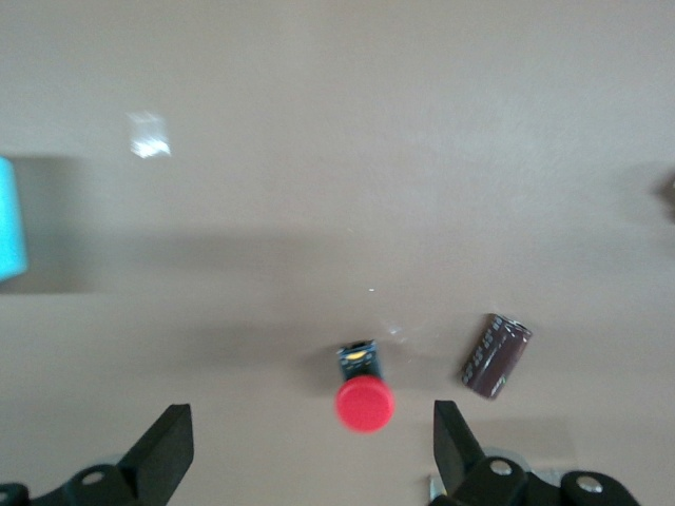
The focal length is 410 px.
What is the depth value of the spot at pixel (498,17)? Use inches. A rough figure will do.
12
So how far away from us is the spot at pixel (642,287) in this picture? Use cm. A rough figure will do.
32
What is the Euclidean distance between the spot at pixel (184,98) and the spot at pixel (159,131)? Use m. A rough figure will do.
0.03
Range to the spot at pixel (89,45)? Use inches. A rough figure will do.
12
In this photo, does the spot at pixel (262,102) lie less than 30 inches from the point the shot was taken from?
Yes
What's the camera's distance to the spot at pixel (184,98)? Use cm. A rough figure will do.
31
